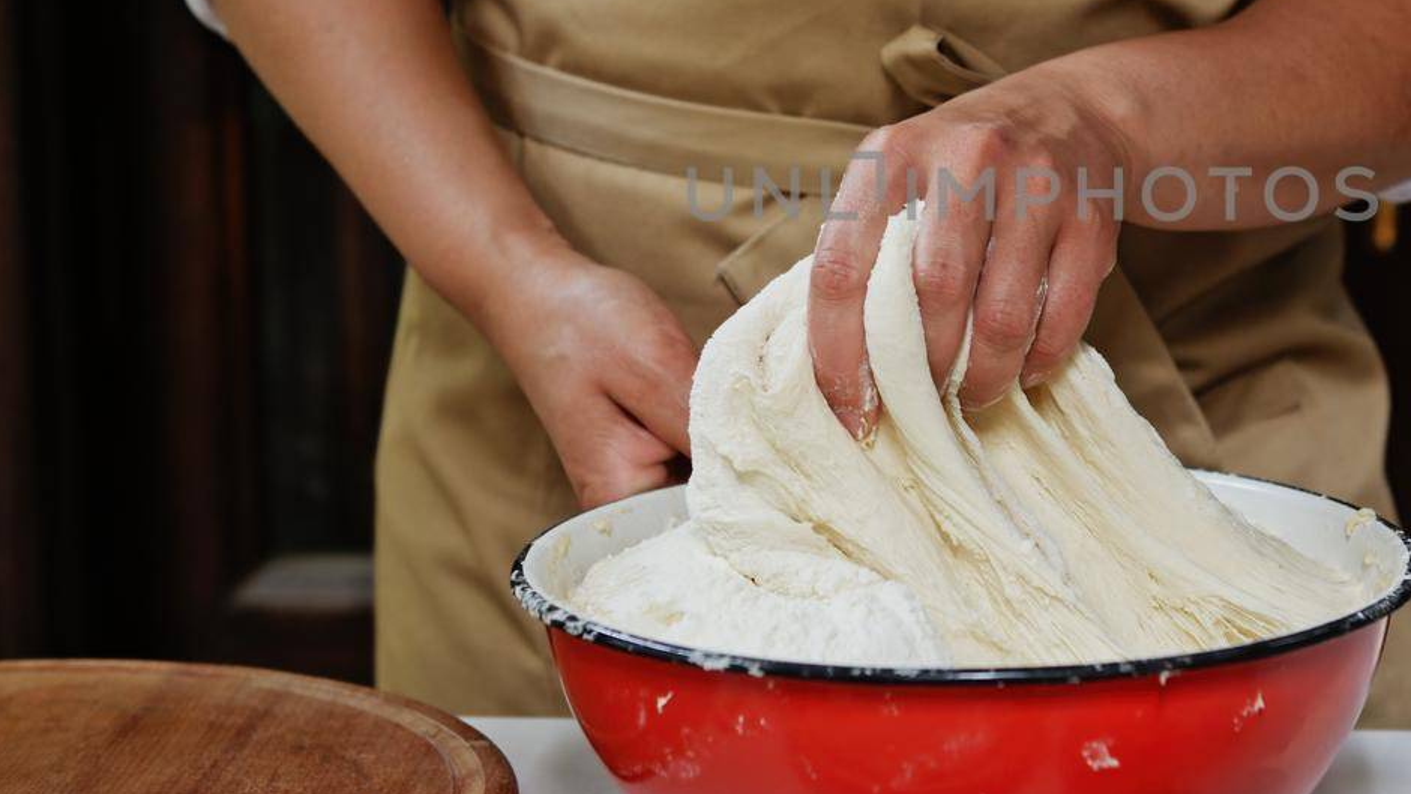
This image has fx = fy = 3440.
What's the depth of the red enamel bowl near (965, 749) in this frame?
1.110 metres or so.
